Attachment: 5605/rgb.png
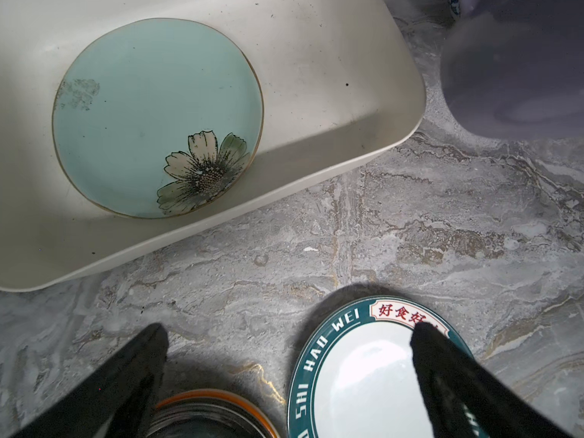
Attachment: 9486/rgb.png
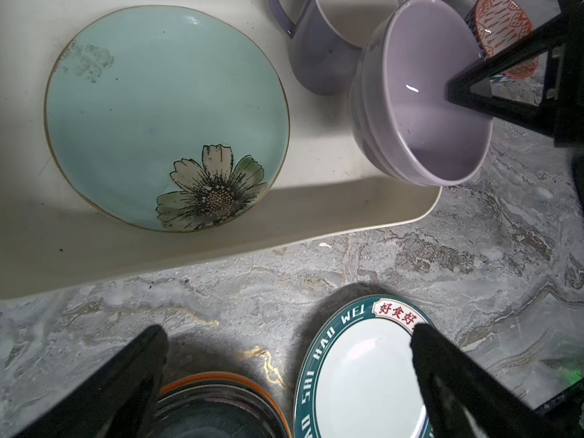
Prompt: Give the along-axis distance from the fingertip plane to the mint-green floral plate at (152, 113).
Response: Ignoring sideways offset, the mint-green floral plate at (152, 113) is ahead of the fingertips along the gripper's axis by 18.2 cm.

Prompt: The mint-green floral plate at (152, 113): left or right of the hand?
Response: To grasp the mint-green floral plate at (152, 113), the jaws have to slide left.

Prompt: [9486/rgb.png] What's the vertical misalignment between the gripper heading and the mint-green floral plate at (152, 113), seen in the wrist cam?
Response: Viewed through the wrist-mounted camera, the mint-green floral plate at (152, 113) is displaced vertically from the gripper's boresight by 4.5 cm up.

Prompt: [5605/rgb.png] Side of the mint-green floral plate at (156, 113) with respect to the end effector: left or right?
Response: The mint-green floral plate at (156, 113) is positioned to the gripper's left.

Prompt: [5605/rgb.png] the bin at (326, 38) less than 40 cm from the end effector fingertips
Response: yes

